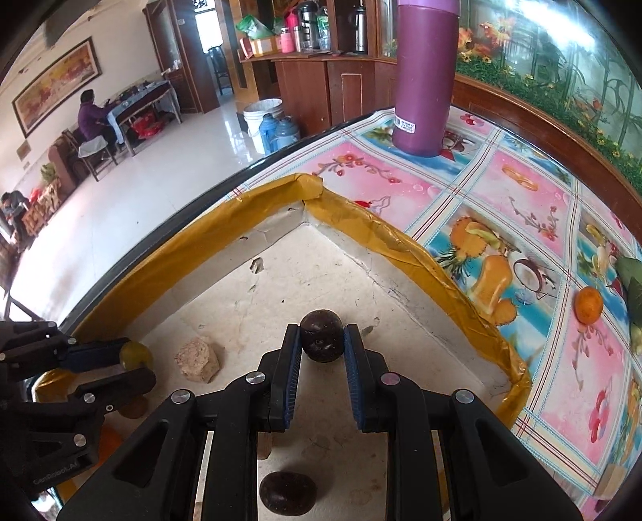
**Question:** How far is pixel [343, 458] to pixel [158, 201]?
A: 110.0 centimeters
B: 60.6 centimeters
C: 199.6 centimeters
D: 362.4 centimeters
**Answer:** C: 199.6 centimeters

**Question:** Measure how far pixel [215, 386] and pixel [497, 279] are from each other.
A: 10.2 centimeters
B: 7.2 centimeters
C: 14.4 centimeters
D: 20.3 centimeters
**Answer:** D: 20.3 centimeters

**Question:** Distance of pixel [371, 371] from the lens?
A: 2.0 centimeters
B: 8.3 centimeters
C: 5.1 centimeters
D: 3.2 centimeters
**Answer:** B: 8.3 centimeters

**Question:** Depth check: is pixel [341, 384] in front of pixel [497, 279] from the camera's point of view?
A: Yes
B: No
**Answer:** A: Yes

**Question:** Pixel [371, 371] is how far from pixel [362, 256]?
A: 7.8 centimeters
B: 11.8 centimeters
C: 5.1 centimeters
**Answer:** A: 7.8 centimeters

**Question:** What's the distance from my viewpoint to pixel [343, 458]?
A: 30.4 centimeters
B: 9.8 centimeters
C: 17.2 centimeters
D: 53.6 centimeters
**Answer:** B: 9.8 centimeters

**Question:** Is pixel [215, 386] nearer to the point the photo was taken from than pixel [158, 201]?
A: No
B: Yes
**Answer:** B: Yes

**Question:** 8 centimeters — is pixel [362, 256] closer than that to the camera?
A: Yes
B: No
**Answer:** B: No

